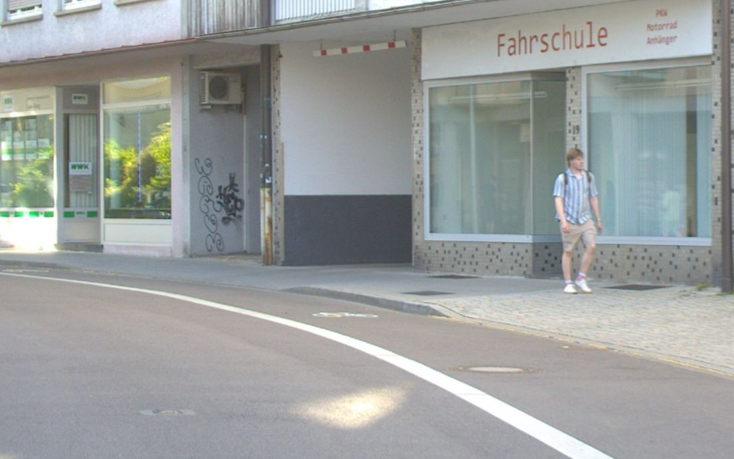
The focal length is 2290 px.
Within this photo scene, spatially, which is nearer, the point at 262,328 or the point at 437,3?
the point at 262,328

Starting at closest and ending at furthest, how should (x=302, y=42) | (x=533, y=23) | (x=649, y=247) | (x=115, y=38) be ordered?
1. (x=649, y=247)
2. (x=533, y=23)
3. (x=302, y=42)
4. (x=115, y=38)

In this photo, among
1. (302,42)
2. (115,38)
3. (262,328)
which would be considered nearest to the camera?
(262,328)

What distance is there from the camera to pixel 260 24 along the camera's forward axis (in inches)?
1535

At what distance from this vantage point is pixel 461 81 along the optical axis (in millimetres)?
35348

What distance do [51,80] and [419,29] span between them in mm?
15005

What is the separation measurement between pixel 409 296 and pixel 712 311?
5.50 metres

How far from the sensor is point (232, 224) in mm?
42601

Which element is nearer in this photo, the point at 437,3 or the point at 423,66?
the point at 437,3

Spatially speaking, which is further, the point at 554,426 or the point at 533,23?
the point at 533,23

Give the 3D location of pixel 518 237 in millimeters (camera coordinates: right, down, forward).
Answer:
(2215, 119, 33605)

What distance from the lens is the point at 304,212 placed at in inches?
1547

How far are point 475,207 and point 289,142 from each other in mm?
5100

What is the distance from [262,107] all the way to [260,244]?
3.89m

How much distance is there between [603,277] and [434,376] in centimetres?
1139

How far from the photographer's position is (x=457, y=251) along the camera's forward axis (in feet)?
115

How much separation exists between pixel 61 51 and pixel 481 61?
16558mm

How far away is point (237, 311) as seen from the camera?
26.2 m

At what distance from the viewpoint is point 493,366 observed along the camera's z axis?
19635mm

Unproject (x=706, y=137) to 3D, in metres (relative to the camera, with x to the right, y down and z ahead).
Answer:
(4.59, -1.23, 30.87)

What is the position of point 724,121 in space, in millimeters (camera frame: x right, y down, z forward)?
(4759, -1429, 30425)

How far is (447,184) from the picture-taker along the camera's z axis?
115 feet

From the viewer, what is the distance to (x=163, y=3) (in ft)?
145
